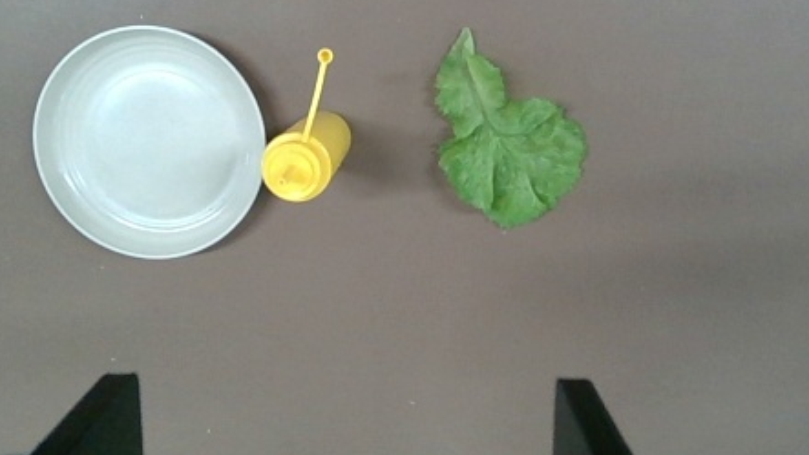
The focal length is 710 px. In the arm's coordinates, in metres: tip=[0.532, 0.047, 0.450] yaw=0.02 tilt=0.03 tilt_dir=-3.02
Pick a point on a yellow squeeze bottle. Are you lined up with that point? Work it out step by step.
Yellow squeeze bottle: at (300, 161)
Where the gripper would land: (400, 144)
Gap right in the picture ≈ -0.062 m
Gap up in the picture ≈ 0.010 m (measured in the arm's xy plane; from this camera angle, the point appears below the landing spot)
Picture right, in the arm's axes = (cos(yaw), sin(yaw)) = (cos(0.02), sin(0.02)) = (1.000, 0.020)
Picture up, in the arm's axes = (-sin(yaw), cos(yaw)) = (-0.020, 1.000)
Move = gap right · picture right + gap up · picture up = -0.062 · (1.000, 0.020) + 0.010 · (-0.020, 1.000) = (-0.062, 0.009) m
New position = tip + move = (0.532, 0.047) + (-0.062, 0.009) = (0.470, 0.056) m
Length of the move = √((-0.062)² + 0.009²) = 0.063 m
Lined up (within 0.02 m)? 0.063 ≥ 0.02, so no
